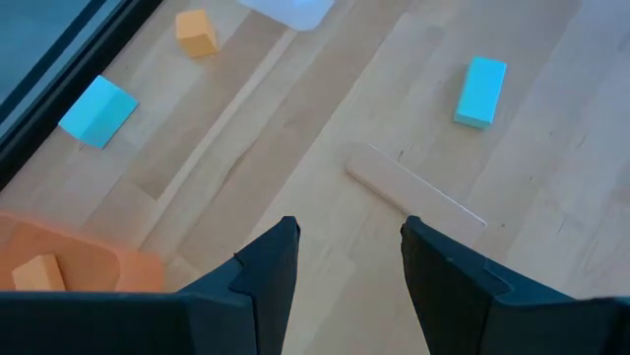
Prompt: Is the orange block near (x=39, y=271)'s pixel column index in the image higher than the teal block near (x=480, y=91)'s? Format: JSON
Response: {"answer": "no"}

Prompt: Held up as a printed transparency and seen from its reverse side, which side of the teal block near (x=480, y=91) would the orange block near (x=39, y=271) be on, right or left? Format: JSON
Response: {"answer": "right"}

